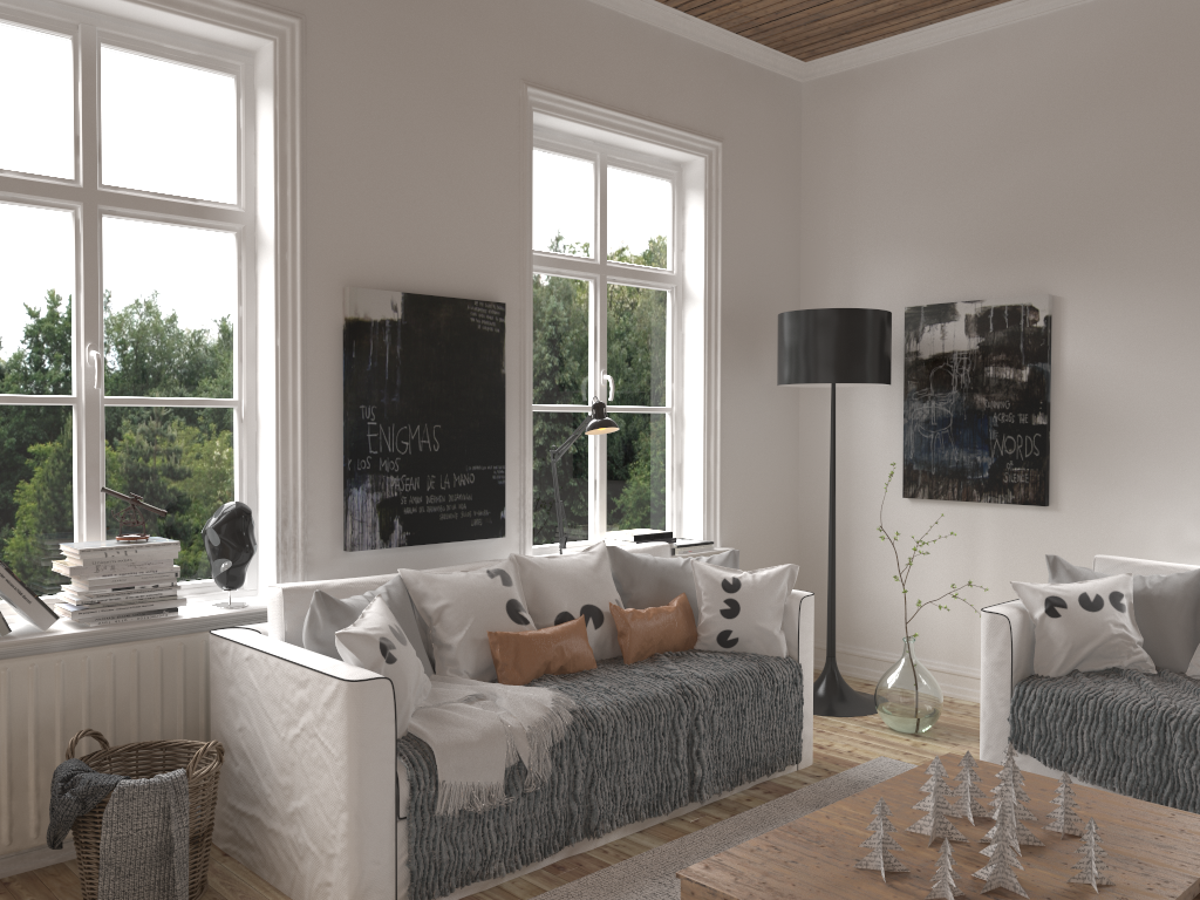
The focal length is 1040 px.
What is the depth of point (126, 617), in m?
3.148
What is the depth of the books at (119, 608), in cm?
314.9
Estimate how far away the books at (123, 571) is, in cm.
316.2
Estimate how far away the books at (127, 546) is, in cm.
313.2
